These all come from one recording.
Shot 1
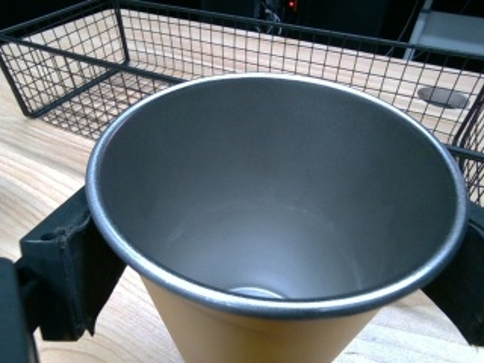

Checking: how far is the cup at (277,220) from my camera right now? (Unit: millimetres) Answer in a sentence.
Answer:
The camera is 118 mm from the cup at (277,220).
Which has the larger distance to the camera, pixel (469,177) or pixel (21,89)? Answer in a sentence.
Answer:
I'd go with pixel (21,89).
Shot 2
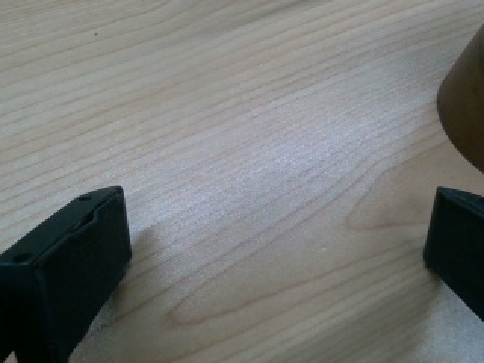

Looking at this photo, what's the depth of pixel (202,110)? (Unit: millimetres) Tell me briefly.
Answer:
124 mm from the camera.
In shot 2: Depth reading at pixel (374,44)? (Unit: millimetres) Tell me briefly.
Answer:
Estimated at 141 mm.
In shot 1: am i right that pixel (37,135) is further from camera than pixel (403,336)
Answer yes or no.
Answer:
Yes.
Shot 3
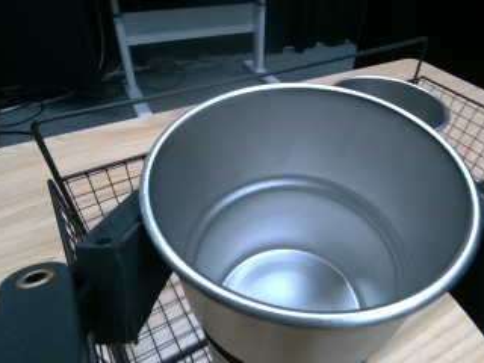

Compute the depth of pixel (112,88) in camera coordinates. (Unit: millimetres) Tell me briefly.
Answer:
1756 mm.
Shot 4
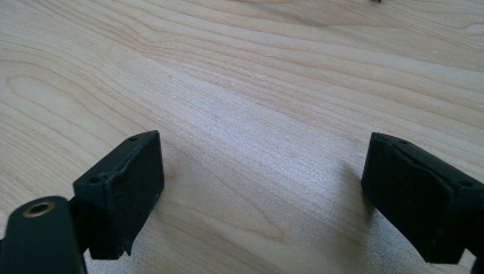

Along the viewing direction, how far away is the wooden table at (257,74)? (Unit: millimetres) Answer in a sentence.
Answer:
Its depth is about 126 mm.
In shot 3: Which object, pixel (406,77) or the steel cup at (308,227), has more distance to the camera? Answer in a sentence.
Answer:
That would be pixel (406,77).
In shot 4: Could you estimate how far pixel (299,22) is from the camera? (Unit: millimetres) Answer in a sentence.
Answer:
The depth is 144 mm.
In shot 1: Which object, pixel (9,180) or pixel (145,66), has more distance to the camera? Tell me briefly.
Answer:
Pixel (145,66), by depth.
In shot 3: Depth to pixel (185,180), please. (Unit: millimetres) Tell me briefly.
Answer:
89 mm from the camera.
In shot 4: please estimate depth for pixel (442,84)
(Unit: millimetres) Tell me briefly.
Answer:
Around 123 mm.
